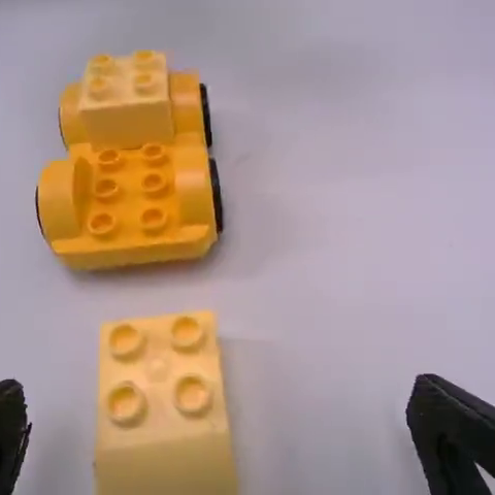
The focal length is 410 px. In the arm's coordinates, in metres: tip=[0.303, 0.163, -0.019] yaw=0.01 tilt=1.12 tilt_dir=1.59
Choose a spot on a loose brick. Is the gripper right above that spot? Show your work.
Loose brick: pixel (165, 454)
Where the gripper would land: (219, 403)
Offset right in the picture ≈ -0.013 m
Offset up in the picture ≈ -0.011 m
Picture right, in the arm's axes = (cos(yaw), sin(yaw)) = (cos(0.01), sin(0.01)) = (1.000, 0.010)
Picture up, in the arm's axes = (-sin(yaw), cos(yaw)) = (-0.010, 1.000)
Move = offset right × picture right + offset up × picture up = -0.013 × (1.000, 0.010) + (-0.011) × (-0.010, 1.000) = (-0.013, -0.011) m
New position = tip + move = (0.303, 0.163) + (-0.013, -0.011) = (0.290, 0.152) m
Distance to move = √((-0.013)² + (-0.011)²) = 0.017 m
Lined up (within 0.02 m)? 0.017 < 0.02, so yes
